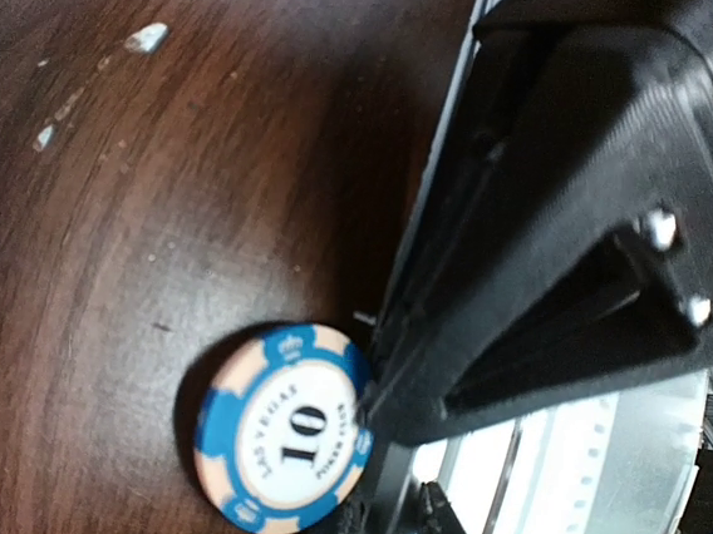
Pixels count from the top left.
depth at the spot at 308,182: 8.0 centimetres.
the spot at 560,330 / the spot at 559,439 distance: 8.4 centimetres.
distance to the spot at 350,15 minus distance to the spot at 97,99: 3.2 centimetres.
